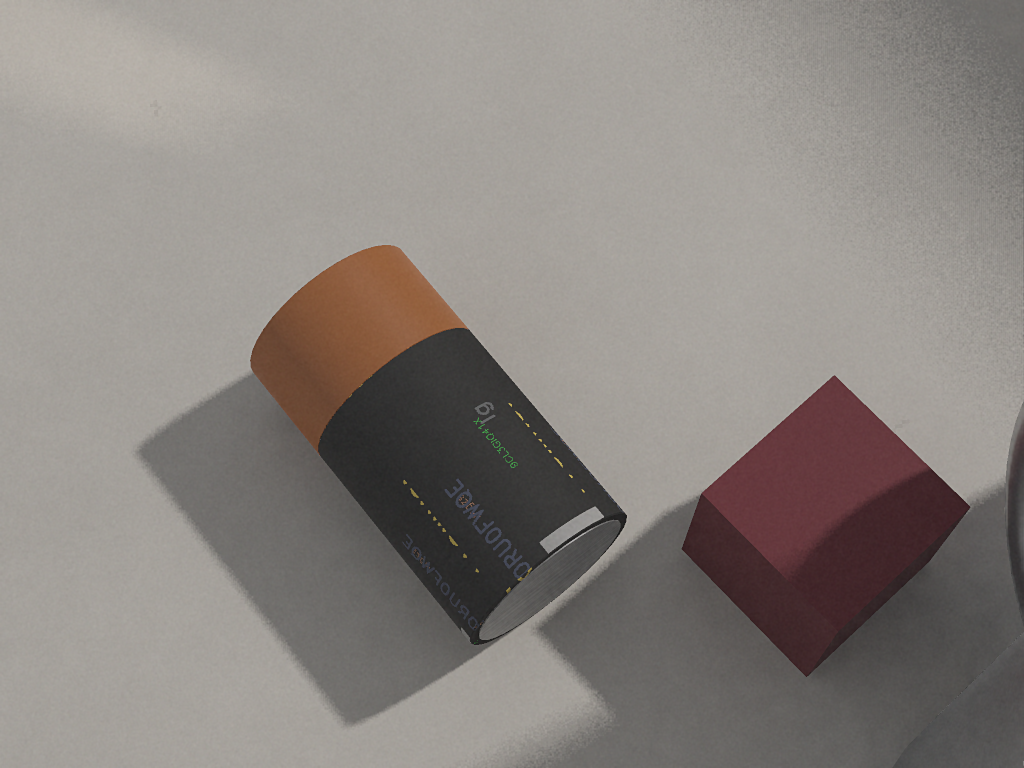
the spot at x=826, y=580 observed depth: 12 in
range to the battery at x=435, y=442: 13 in
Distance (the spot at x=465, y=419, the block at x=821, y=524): 2 in
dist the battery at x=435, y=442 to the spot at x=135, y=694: 3 in
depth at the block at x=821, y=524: 13 in
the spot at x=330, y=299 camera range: 13 in
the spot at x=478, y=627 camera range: 13 in
